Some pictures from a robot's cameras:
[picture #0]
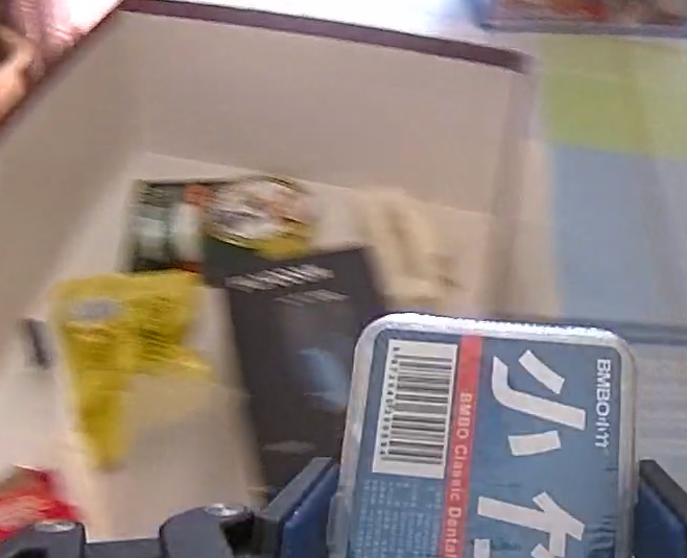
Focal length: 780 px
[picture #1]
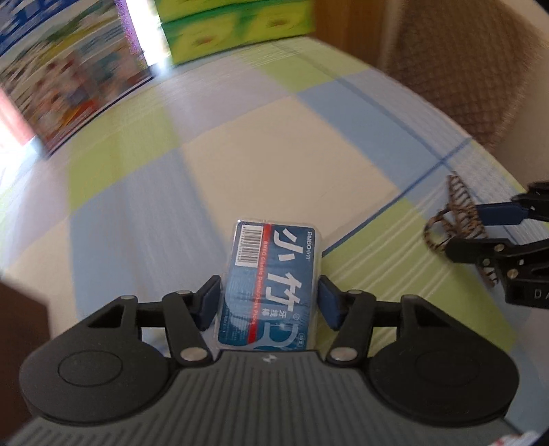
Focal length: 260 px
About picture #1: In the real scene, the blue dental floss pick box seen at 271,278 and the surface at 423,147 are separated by eight inches, point to point.
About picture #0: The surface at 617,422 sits five inches from the camera.
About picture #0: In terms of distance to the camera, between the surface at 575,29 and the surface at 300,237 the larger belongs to the surface at 575,29.
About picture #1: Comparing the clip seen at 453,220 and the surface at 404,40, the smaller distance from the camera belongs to the clip seen at 453,220.
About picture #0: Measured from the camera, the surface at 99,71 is seventeen inches away.
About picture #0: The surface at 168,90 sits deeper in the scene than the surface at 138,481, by five inches.
